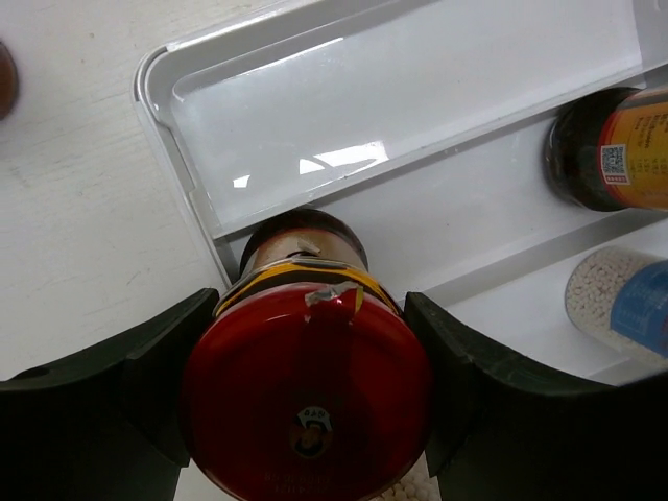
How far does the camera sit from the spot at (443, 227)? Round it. Approx. 24 centimetres.
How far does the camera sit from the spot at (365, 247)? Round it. Approx. 24 centimetres.
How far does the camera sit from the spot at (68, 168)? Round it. Approx. 22 centimetres.
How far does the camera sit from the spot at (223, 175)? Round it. Approx. 22 centimetres.
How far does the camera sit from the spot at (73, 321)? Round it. Approx. 24 centimetres.
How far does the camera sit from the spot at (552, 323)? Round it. Approx. 26 centimetres.
